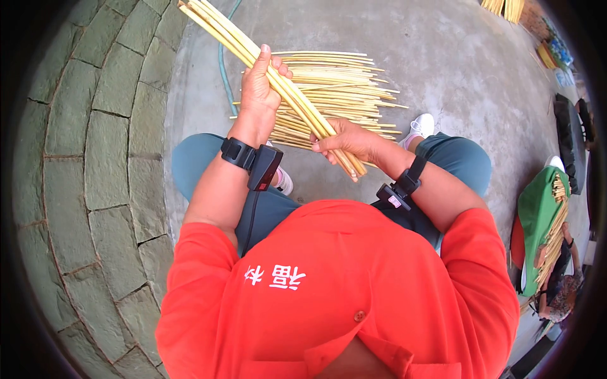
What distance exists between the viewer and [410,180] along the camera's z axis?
11.26 inches

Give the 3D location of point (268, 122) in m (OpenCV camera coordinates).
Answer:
(-0.057, -0.102, 0.293)

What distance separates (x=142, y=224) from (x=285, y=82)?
2.667 ft

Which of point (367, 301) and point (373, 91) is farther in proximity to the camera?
point (373, 91)

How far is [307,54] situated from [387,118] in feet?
1.50

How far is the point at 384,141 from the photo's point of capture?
298mm

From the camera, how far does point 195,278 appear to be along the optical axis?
0.603 ft

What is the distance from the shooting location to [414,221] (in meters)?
0.33

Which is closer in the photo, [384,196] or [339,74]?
[384,196]

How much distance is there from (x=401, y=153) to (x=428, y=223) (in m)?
0.15

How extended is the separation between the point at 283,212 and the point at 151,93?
2.981 ft

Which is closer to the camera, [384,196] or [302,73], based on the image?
[384,196]

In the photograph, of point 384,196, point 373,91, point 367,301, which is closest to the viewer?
point 367,301

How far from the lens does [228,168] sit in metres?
0.27

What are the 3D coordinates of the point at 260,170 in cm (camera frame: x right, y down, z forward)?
(-6.4, -2.4, 27.5)

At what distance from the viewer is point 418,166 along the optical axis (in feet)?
0.91

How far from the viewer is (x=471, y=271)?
0.514ft

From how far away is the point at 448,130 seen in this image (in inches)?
26.97

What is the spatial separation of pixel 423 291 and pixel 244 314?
18.2cm

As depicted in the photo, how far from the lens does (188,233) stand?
244 millimetres

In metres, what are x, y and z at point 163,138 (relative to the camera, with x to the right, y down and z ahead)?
(-0.710, -0.244, 0.766)

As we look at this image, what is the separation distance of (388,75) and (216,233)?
0.87 meters

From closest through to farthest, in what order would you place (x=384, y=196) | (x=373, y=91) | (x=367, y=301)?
(x=367, y=301) < (x=384, y=196) < (x=373, y=91)
